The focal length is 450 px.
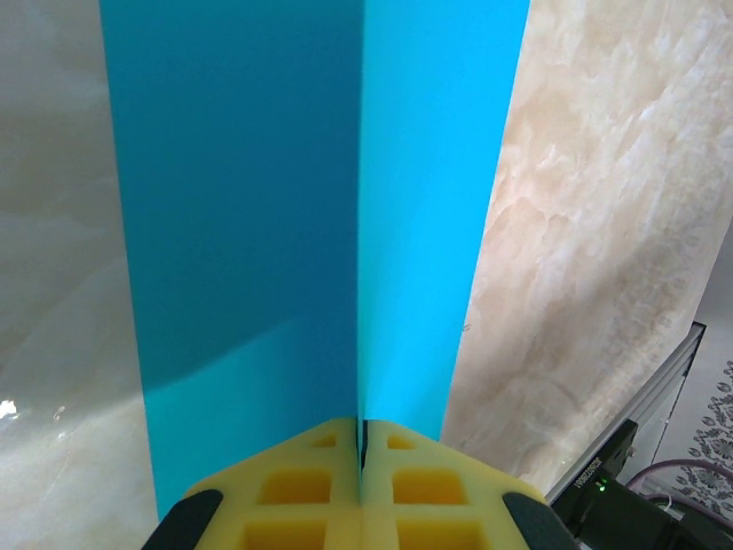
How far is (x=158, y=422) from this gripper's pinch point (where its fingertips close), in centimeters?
4.5

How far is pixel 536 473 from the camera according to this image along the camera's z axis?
1.005 ft

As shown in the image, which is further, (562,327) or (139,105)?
(562,327)

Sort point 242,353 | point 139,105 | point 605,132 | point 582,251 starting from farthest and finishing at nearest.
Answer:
1. point 582,251
2. point 605,132
3. point 242,353
4. point 139,105

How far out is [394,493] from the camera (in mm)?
66

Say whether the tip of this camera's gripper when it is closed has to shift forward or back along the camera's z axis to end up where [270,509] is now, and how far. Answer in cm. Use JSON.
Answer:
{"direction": "back", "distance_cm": 3.4}

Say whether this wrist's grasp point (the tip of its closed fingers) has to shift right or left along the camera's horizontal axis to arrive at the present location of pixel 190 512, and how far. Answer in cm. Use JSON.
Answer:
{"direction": "left", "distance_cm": 2.3}

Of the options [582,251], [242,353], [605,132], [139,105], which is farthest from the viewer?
[582,251]

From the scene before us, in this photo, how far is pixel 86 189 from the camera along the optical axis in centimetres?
7.6

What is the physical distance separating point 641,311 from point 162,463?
354 millimetres

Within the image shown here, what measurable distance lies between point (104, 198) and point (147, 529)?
8.1 cm

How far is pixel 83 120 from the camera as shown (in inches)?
2.83

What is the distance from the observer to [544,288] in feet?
0.687

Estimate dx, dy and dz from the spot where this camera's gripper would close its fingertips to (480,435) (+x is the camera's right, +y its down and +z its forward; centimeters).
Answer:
(5.9, 4.3, 12.7)

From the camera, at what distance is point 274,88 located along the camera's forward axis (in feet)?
0.275

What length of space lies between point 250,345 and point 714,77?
0.316 meters

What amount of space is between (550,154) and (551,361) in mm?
127

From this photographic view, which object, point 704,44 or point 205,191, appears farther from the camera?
point 704,44

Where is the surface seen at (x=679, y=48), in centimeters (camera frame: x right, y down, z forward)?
(15.7, -11.2, 21.8)

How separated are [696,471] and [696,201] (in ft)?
1.595

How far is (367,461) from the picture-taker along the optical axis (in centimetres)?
7.2

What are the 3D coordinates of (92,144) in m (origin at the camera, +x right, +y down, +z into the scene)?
(-0.044, -0.022, 0.074)

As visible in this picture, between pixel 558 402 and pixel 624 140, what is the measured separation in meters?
0.161

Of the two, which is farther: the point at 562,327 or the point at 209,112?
the point at 562,327

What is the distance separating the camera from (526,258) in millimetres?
188

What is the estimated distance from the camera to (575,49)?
0.158m

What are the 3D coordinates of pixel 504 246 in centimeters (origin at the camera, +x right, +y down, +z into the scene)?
(5.6, -1.2, 17.3)
